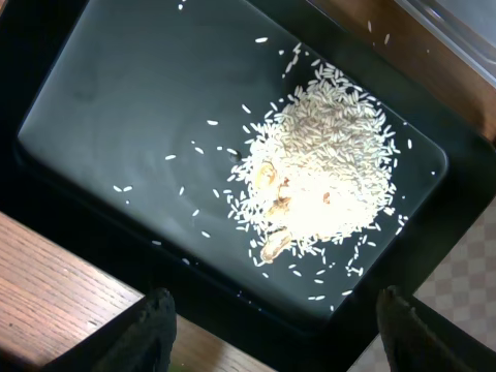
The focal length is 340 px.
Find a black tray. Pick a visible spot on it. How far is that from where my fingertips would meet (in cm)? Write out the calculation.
Where the fingertips would meet: at (271, 305), depth ≈ 9.5 cm
Black tray: at (118, 93), depth ≈ 21.0 cm
Ahead = object depth − fingertip depth = 21.0 − 9.5 = 11.5 cm
Right of the fingertips ≈ -9.7 cm
Down from the fingertips ≈ -9.2 cm
Straight-line distance = √(ahead² + right² + down²) = √(11.5² + (-9.7)² + (-9.2)²) = 17.6 cm
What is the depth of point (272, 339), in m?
0.23
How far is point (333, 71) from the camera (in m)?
0.21
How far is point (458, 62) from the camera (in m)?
0.21
